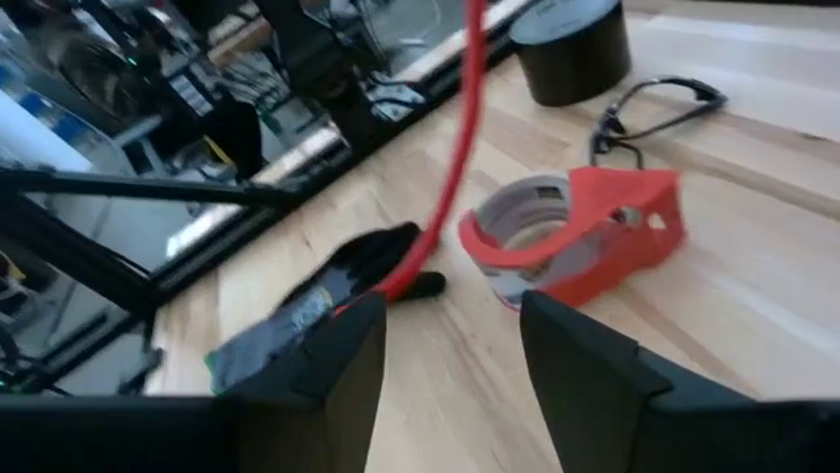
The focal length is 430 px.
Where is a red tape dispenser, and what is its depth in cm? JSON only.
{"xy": [561, 235], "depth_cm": 25.1}
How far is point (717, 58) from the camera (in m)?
0.376
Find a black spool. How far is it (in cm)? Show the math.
Pixel: (570, 32)
Edge pixels: (519, 58), (626, 41)
Apparent span = sqrt((626 - 519)**2 + (58 - 41)**2) = 108 px
Physical span ~ 10.0 cm
Depth = focal length * physical span / apparent span = 430 * 10.0 / 108 = 39.8 cm
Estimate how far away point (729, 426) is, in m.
0.046
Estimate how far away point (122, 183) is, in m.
0.469
